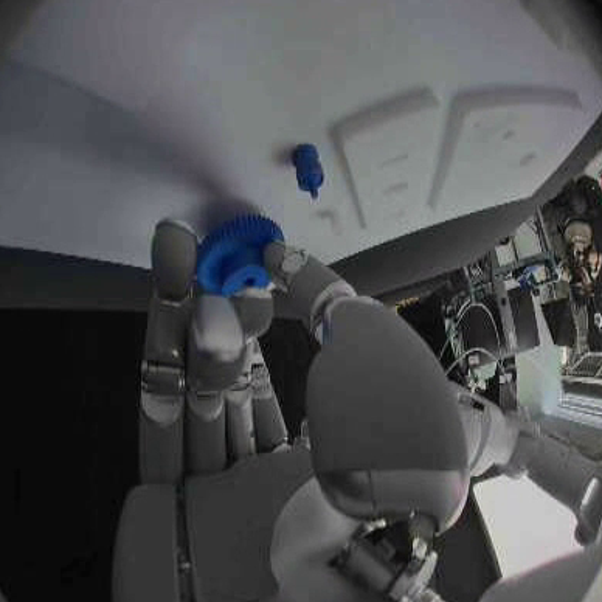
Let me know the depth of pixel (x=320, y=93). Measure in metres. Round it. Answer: 0.07 metres.
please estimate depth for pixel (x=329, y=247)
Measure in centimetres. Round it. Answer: It's about 22 centimetres away.
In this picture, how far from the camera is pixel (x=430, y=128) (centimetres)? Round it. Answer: It's roughly 9 centimetres from the lens.
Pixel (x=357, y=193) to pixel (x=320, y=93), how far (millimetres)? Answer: The distance is about 68 millimetres.
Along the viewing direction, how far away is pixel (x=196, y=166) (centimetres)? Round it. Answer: Pixel (x=196, y=166) sits about 9 centimetres away.
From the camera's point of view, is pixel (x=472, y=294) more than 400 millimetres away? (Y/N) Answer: Y
